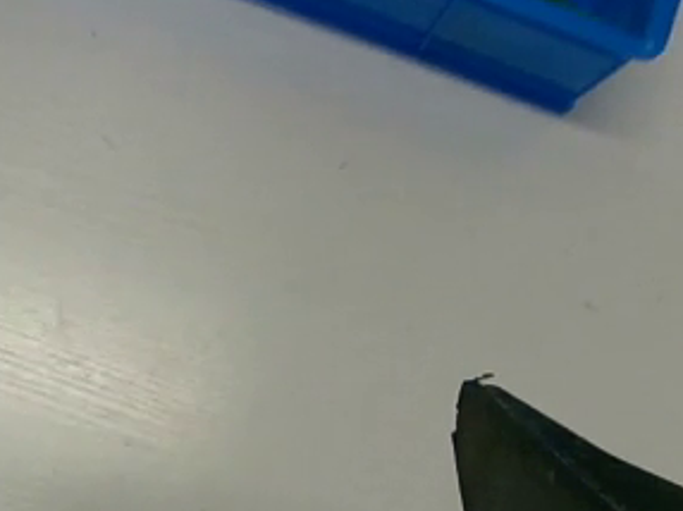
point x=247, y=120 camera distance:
18.3 inches
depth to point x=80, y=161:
17.4 inches
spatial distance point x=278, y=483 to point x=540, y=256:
6.9 inches
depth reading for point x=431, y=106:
19.3 inches
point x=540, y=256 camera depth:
19.1 inches
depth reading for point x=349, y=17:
18.7 inches
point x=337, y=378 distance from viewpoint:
17.7 inches
